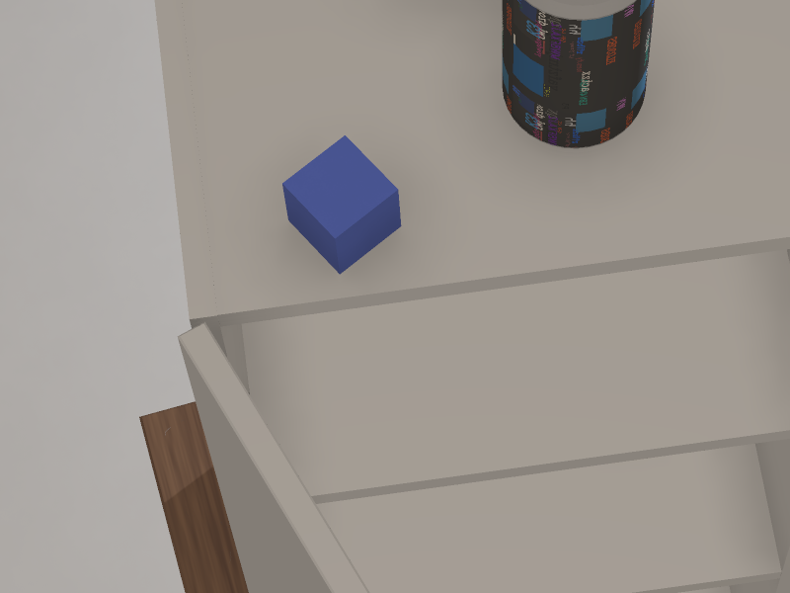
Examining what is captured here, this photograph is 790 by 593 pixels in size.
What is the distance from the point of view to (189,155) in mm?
1196

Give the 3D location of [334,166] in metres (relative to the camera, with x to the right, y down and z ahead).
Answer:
(-0.027, -0.057, 1.150)

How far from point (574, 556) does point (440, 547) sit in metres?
0.083

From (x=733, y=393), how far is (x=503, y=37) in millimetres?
324

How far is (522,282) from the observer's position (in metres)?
1.173

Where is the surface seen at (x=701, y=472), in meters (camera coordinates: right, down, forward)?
(0.193, 0.111, 1.633)

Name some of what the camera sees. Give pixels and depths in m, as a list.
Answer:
- block (342, 204): 1.142 m

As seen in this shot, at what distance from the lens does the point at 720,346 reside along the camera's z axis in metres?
1.407

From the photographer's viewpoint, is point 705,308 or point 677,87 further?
point 705,308

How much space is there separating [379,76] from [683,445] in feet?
0.981

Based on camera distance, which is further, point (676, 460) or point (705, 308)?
point (676, 460)

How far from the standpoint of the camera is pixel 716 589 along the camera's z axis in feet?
6.072

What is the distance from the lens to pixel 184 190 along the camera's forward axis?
1.188 meters

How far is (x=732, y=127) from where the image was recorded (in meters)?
1.192

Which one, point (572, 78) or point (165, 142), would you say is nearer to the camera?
point (572, 78)

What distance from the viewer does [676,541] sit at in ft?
5.296

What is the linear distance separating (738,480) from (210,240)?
56.0cm

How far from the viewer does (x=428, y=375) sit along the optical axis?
140.7 cm
